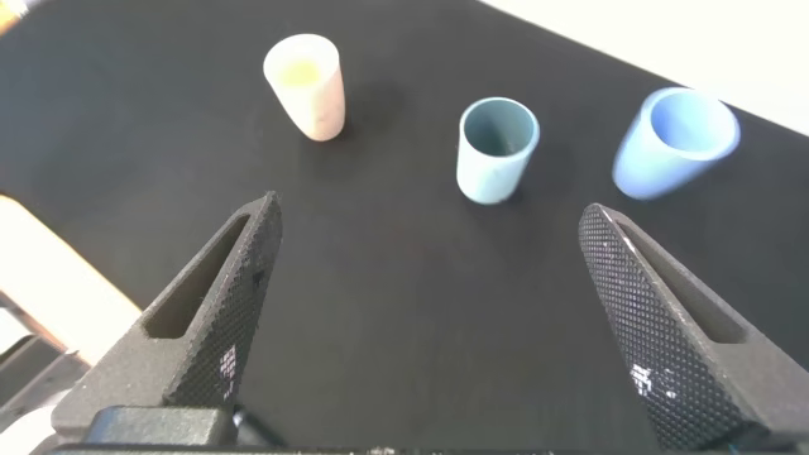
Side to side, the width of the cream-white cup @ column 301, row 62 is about seventy-one millimetres.
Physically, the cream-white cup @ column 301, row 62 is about one hundred thirteen millimetres in length.
